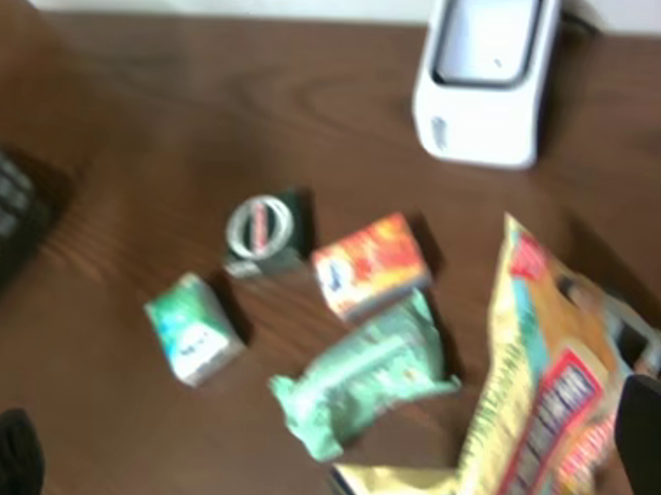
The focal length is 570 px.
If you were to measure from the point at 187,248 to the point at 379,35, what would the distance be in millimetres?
282

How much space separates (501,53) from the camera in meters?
0.404

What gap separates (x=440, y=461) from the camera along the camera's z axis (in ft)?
1.166

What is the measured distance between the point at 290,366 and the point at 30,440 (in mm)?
335

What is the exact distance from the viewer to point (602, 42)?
46.9 cm

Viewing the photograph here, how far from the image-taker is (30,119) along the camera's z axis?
0.721 m

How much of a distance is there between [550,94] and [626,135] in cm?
7.0

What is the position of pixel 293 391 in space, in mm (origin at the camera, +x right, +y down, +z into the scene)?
(-25, 96, 379)

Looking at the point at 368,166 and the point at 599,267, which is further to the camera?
the point at 368,166

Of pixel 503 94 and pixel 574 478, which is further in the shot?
pixel 503 94

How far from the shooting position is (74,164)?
63.9cm

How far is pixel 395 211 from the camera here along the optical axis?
0.457 metres

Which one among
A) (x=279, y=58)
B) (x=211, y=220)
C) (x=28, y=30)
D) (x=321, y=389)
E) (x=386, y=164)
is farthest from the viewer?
(x=28, y=30)

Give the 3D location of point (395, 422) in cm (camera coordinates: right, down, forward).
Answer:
(4.2, 11.5, 37.6)

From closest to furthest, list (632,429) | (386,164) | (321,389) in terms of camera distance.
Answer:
1. (632,429)
2. (321,389)
3. (386,164)

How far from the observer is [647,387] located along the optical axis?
8.9cm

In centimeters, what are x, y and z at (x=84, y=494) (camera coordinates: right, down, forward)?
(-18.9, 19.0, 43.0)

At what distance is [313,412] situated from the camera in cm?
35.5

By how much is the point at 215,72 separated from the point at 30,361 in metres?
0.356

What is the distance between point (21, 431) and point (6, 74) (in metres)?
0.883

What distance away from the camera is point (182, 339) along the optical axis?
43.0cm

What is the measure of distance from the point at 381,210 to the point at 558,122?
0.154 meters

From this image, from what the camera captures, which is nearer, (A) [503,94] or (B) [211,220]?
(A) [503,94]
